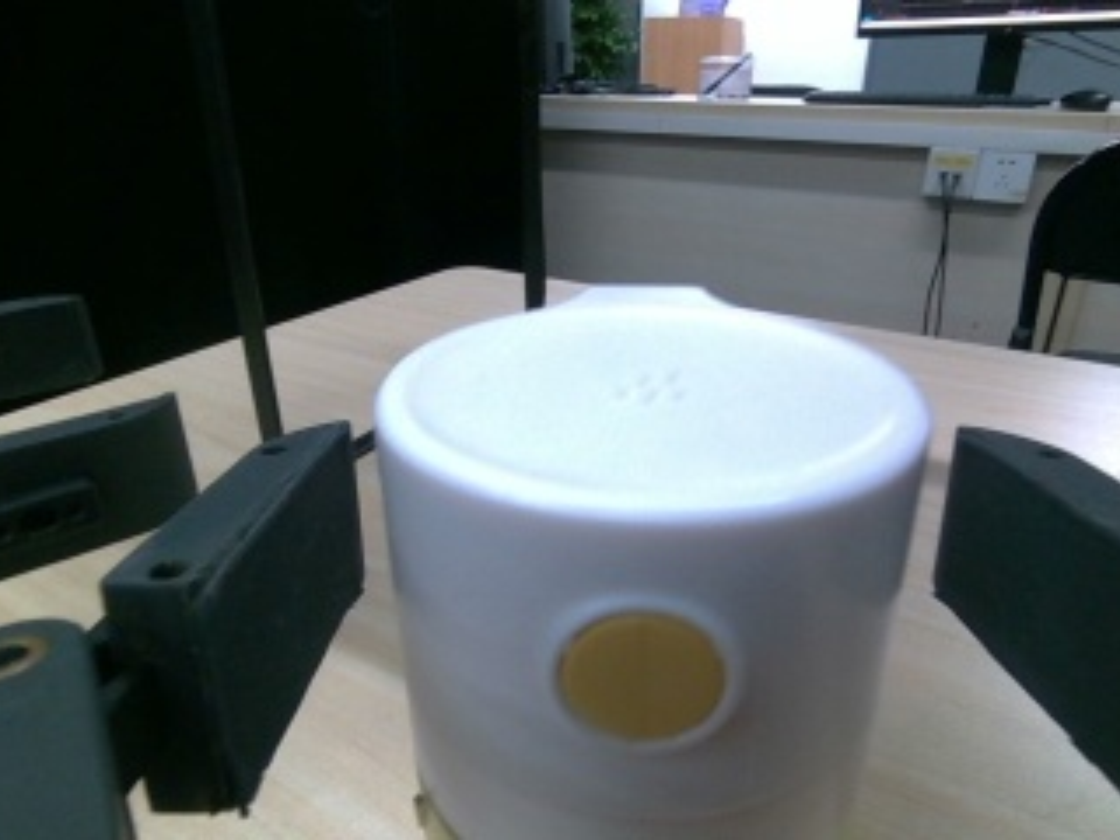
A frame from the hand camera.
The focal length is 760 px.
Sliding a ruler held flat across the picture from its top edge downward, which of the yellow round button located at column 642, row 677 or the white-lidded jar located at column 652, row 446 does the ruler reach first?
The white-lidded jar.
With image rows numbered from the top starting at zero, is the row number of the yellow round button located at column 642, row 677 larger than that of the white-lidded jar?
Yes.
